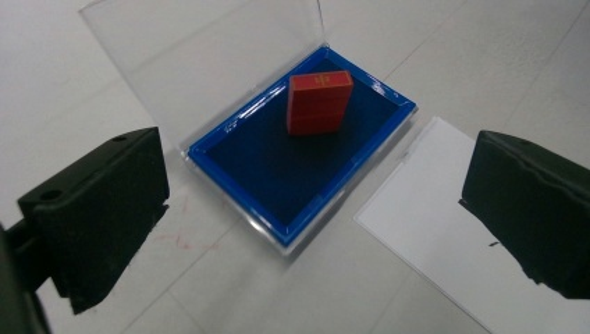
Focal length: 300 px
(1) Which direction in the image, down or up, should the small red block near column 317, row 102 be moved toward the blue tray near column 292, row 183?
Solution: down
(2) Is the small red block near column 317, row 102 more than 1.8 cm wide from edge to edge? (yes/no)
Solution: yes
